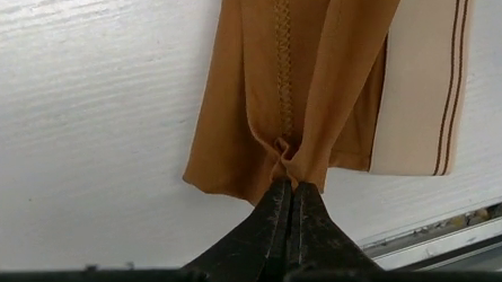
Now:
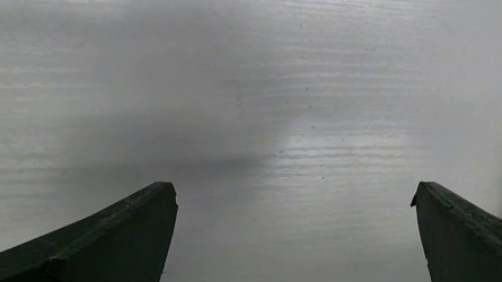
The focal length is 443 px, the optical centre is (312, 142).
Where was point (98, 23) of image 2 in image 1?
out of view
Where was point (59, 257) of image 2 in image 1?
on the gripper
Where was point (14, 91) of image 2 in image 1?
out of view
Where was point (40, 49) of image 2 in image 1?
out of view
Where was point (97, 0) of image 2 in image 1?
out of view
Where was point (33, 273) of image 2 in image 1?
on the gripper
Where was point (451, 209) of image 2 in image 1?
on the gripper
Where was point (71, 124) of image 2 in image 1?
out of view
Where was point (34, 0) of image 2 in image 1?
out of view
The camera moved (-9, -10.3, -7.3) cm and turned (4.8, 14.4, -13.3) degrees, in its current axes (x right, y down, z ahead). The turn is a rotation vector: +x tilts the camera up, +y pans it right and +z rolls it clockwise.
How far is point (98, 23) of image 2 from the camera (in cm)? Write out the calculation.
In image 1: out of view, so can't triangulate
Depth ≈ 15.9 cm
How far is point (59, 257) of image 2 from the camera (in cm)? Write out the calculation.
In image 1: it moves with the camera, so can't triangulate
Depth ≈ 8.4 cm
